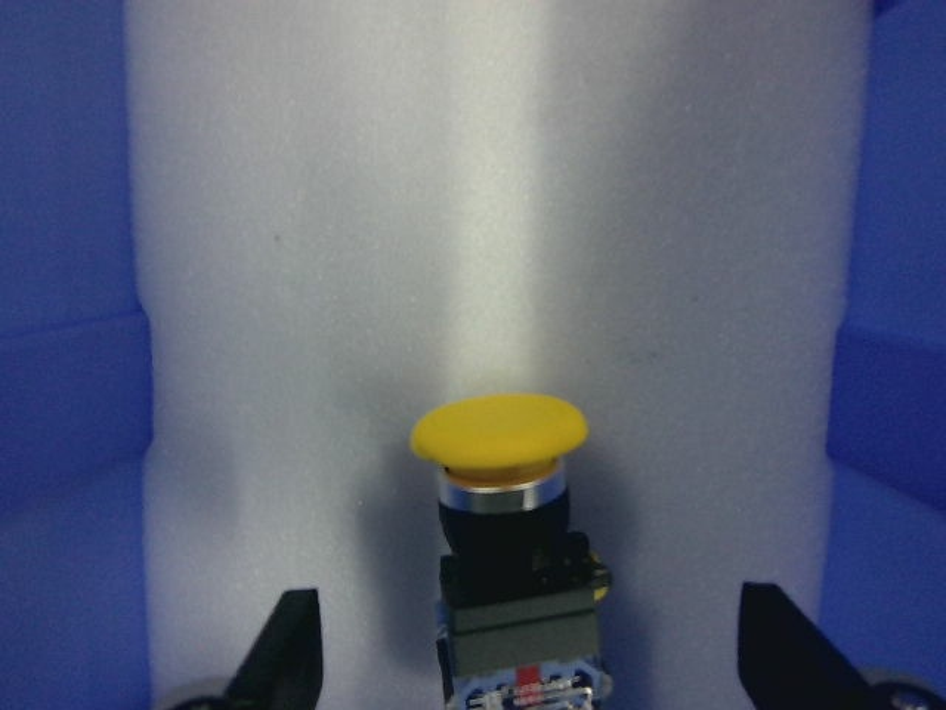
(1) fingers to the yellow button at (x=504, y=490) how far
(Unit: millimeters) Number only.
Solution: 36
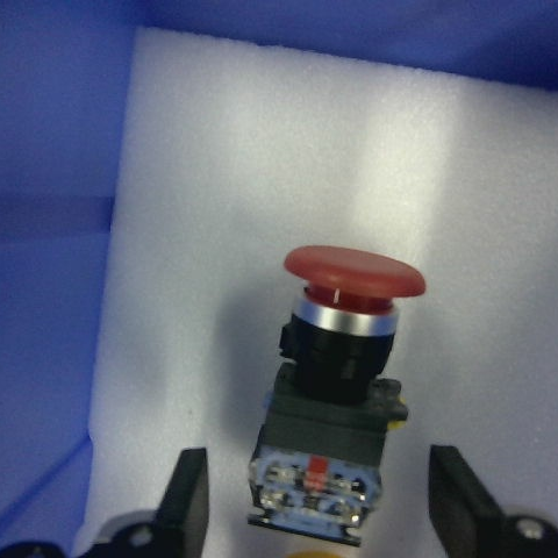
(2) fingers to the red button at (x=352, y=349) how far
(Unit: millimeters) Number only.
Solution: 47
